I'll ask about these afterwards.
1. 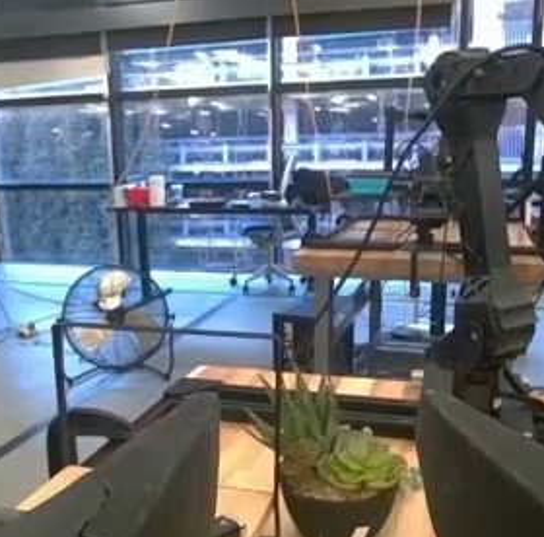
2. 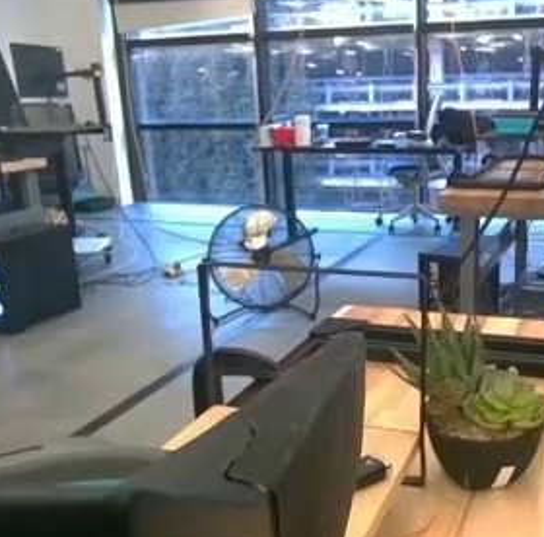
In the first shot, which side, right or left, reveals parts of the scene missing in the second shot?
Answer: Right.
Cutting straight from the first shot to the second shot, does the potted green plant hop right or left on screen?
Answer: Right.
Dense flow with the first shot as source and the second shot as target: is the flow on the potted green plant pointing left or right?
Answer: Right.
